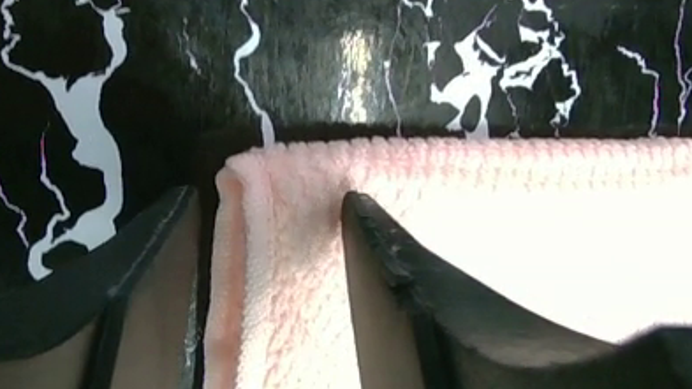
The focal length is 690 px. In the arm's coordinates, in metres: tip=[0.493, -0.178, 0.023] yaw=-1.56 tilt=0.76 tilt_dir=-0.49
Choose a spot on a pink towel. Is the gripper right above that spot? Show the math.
Pink towel: at (618, 238)
Where the gripper would land: (266, 209)
Gap right in the image ≈ 0.103 m
Gap up in the image ≈ -0.021 m
Image right, in the arm's axes = (cos(yaw), sin(yaw)) = (cos(-1.56), sin(-1.56)) = (0.011, -1.000)
Image up, in the arm's axes = (-sin(yaw), cos(yaw)) = (1.000, 0.011)
Move = gap right × image right + gap up × image up = 0.103 × (0.011, -1.000) + (-0.021) × (1.000, 0.011) = (-0.020, -0.103) m
Target = tip + move = (0.493, -0.178) + (-0.020, -0.103) = (0.473, -0.281) m
Distance to move = √((-0.020)² + (-0.103)²) = 0.105 m
Lined up (within 0.02 m)? 0.105 ≥ 0.02, so no
